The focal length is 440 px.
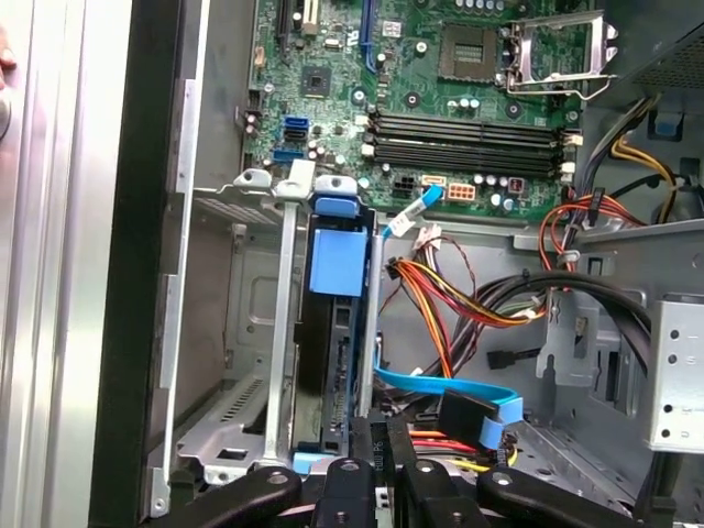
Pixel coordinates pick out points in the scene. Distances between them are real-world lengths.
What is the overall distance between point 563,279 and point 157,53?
24.3cm

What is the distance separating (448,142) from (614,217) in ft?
0.395

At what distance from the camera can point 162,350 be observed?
16.7 centimetres

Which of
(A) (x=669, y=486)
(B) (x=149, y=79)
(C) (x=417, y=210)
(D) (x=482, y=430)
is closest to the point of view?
(D) (x=482, y=430)

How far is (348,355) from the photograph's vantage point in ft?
0.602

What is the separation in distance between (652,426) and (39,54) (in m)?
0.458

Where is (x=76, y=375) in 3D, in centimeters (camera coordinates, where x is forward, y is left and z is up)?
(33.5, 21.5, -8.2)

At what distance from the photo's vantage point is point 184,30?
165 millimetres

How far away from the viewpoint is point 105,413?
16.0 centimetres

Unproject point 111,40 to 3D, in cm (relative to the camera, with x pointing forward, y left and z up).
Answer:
(33.3, 18.6, 17.8)

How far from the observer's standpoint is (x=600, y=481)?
8.87 inches

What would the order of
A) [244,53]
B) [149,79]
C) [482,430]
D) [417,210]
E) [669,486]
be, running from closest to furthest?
1. [482,430]
2. [149,79]
3. [669,486]
4. [417,210]
5. [244,53]

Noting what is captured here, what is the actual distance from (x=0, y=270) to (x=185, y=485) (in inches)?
11.04

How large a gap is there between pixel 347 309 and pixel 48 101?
31.3 cm

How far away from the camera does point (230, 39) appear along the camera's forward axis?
274 millimetres

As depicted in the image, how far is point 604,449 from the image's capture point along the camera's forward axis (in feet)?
0.847

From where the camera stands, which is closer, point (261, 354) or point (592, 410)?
point (592, 410)

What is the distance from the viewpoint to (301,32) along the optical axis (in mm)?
314

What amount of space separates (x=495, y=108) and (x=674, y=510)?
25.9 centimetres

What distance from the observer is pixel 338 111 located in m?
0.316

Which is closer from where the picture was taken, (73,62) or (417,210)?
(417,210)

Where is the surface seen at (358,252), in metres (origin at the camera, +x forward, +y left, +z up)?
(0.177, -0.002, 0.007)

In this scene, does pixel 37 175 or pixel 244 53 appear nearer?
pixel 244 53
